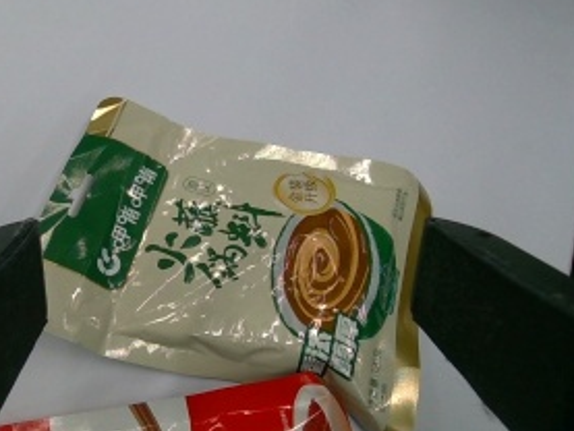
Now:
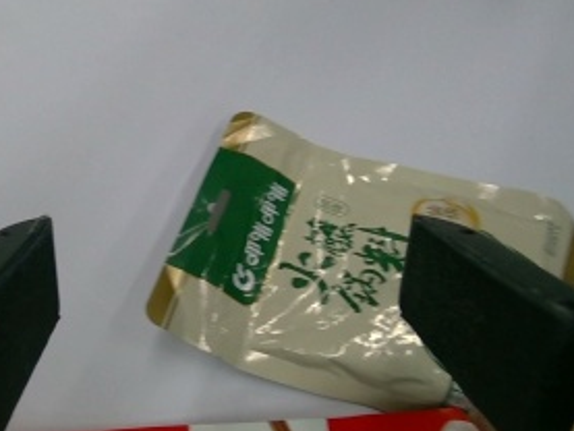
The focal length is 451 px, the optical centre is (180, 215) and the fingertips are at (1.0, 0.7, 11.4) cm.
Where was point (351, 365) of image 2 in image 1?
[211, 341]
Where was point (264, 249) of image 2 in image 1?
[130, 232]
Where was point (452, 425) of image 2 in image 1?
[306, 390]
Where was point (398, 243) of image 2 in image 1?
[262, 218]
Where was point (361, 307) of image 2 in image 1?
[223, 283]
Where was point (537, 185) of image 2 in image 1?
[389, 153]
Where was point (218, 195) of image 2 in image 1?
[82, 181]
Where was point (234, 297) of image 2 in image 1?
[98, 283]
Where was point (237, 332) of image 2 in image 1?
[101, 318]
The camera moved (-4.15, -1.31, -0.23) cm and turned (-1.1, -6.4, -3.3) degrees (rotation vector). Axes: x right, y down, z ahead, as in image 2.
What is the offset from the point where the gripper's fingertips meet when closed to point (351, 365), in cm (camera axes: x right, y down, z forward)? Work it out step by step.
Match in image 1: (211, 341)
Lens distortion: small
With the camera's turn undone = (211, 341) rotated by (1.1, 6.4, 3.3) degrees = (255, 336)
Parallax in x = 255 − 351 = -96 px
Pixels from centre = 255 − 180 = 75 px
Depth = (focal length × move right − pixels from centre × move ahead) / parallax = (451 × (-4.15) − 75 × (-0.23)) / (-96) = (-1871.65 − (-17.25)) / (-96) = -1854.4 / (-96) = 19.3 cm
Right of the camera = (x − centre x) × depth / focal length = (351 − 180) × 19.3 / 451 = 7.3 cm
Down from the camera = (y − centre y) × depth / focal length = (365 − 215) × 19.3 / 451 = 6.4 cm
From the fingertips = (right, down, depth) − fingertips = (7.3, 6.4, 19.3) − (1.0, 0.7, 11.4) = (6.3, 5.7, 7.9) cm
Would the fingertips close on that exact spot? no
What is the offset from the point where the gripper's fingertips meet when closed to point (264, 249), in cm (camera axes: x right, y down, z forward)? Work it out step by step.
Match in image 1: (130, 232)
Lens distortion: small
With the camera's turn undone = (130, 232) rotated by (1.1, 6.4, 3.3) degrees = (180, 222)
Parallax in x = 180 − 264 = -84 px
Pixels from centre = 180 − 180 = 0 px
Depth = (focal length × move right − pixels from centre × move ahead) / parallax = (451 × (-4.15) − 0 × (-0.23)) / (-84) = (-1871.65 − 0) / (-84) = -1871.65 / (-84) = 22.3 cm
Right of the camera = (x − centre x) × depth / focal length = (264 − 180) × 22.3 / 451 = 4.2 cm
Down from the camera = (y − centre y) × depth / focal length = (249 − 215) × 22.3 / 451 = 1.7 cm
From the fingertips = (right, down, depth) − fingertips = (4.2, 1.7, 22.3) − (1.0, 0.7, 11.4) = (3.2, 1.0, 10.9) cm
Would the fingertips close on that exact spot? no
